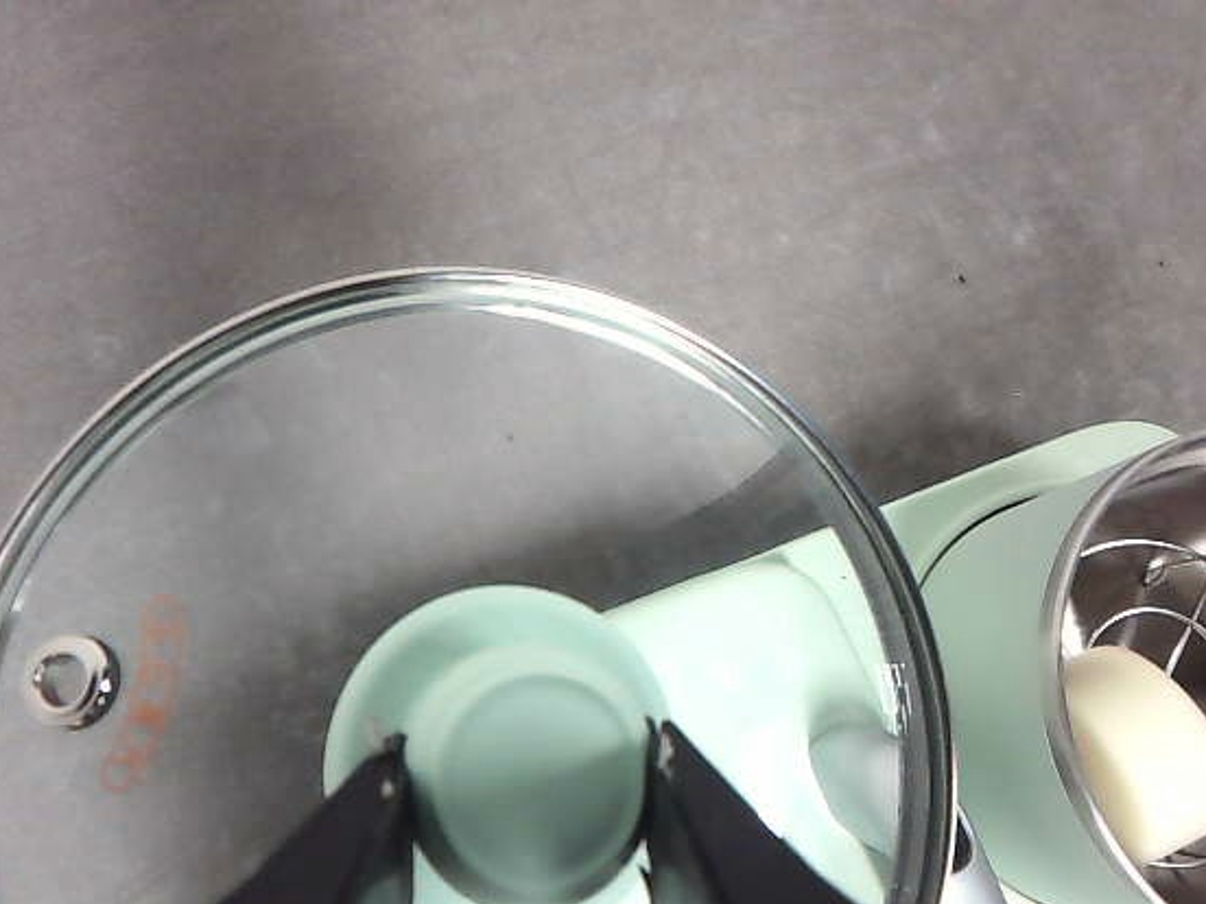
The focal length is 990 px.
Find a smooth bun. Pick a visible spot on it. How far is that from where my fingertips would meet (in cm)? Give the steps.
Where the fingertips would meet: pixel (537, 763), depth ≈ 12.3 cm
Smooth bun: pixel (1141, 750), depth ≈ 28.7 cm
Ahead = object depth − fingertip depth = 28.7 − 12.3 = 16.4 cm
Right of the fingertips ≈ 17.5 cm
Down from the fingertips ≈ 3.5 cm
Straight-line distance = √(ahead² + right² + down²) = √(16.4² + 17.5² + 3.5²) = 24.2 cm
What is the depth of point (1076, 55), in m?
0.490
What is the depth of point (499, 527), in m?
0.404
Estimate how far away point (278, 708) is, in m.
0.380
